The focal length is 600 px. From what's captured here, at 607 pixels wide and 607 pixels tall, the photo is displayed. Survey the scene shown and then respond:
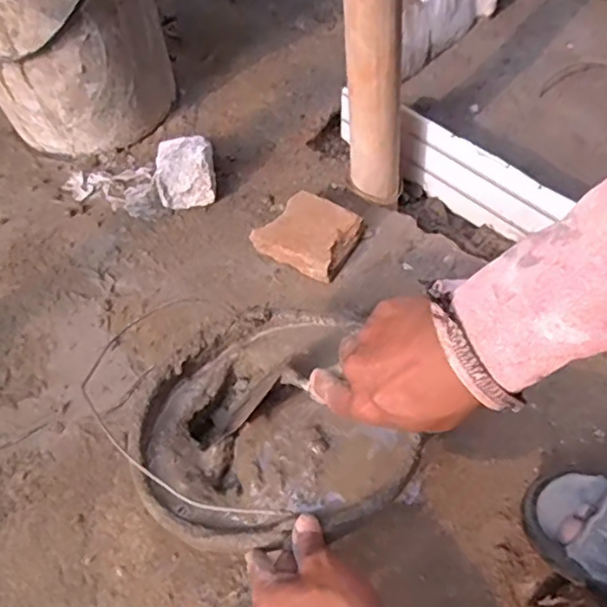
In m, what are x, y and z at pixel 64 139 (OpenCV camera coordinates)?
(-0.359, -0.247, 0.895)

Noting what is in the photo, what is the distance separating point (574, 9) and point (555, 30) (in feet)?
0.208

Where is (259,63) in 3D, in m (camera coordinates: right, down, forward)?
(-0.076, -0.416, 1.033)

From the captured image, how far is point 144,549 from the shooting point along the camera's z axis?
0.617m

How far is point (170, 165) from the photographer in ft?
2.642

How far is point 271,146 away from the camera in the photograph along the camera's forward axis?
91.9cm

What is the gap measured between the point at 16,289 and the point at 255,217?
13.32 inches

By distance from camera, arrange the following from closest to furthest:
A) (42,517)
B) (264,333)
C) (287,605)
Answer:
(287,605), (264,333), (42,517)

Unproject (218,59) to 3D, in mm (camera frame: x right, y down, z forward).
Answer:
(-151, -433, 1055)

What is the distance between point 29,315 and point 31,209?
18.8 cm

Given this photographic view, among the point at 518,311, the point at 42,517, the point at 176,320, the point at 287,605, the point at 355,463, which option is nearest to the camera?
the point at 518,311

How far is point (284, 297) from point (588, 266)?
52.2 cm

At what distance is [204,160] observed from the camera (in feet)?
2.646

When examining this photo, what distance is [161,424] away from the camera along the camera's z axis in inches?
21.25

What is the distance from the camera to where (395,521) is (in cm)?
60.7

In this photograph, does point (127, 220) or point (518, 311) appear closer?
point (518, 311)

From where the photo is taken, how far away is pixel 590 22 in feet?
3.402

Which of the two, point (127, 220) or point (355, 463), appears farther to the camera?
point (127, 220)

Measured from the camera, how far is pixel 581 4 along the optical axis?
1061mm

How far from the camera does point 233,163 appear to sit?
0.905m

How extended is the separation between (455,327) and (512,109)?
0.758 m

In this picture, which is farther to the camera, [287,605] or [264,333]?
[264,333]

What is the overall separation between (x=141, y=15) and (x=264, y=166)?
0.868 ft
